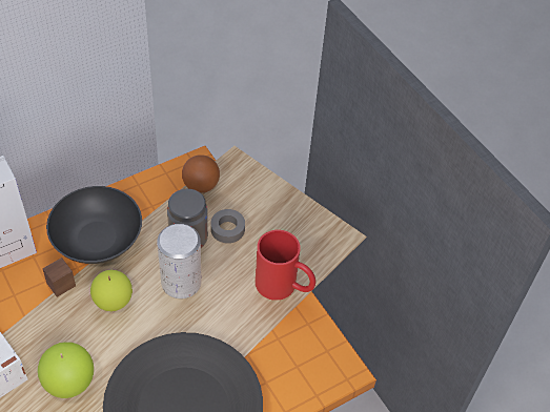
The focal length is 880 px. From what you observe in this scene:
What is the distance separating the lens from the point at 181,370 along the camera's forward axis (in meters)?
1.330

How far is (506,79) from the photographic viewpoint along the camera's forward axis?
2.711 m

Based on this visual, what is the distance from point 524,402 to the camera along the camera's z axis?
2056 millimetres

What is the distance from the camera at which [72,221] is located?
148.2 cm

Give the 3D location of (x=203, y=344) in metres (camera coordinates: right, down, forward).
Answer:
(-0.109, 0.212, 1.343)

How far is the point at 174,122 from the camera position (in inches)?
99.90

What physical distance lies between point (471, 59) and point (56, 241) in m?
1.717

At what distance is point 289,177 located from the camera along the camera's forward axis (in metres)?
2.433

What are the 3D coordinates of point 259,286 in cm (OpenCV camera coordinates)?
(-2.5, 12.9, 141.3)

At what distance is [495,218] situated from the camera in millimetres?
1355

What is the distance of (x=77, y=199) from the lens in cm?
148.7

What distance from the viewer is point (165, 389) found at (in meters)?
1.310

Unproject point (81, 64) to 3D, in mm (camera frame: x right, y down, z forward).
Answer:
(-368, -269, 1657)
